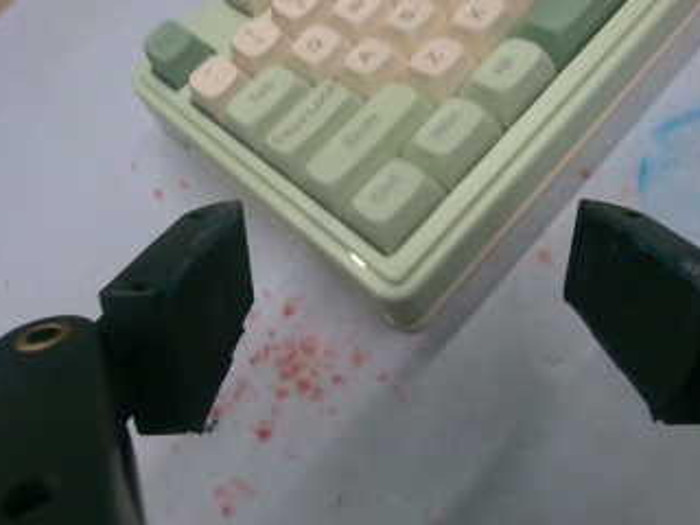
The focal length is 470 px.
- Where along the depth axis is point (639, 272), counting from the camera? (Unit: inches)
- About 3.1 inches
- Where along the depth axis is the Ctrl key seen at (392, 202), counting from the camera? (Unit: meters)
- About 0.117 meters
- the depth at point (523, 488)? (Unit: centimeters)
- About 10.6 centimeters
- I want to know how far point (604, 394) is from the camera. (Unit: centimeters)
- About 10.9 centimeters
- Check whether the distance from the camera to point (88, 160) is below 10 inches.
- Yes
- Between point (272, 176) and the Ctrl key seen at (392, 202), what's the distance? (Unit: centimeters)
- About 4.2 centimeters
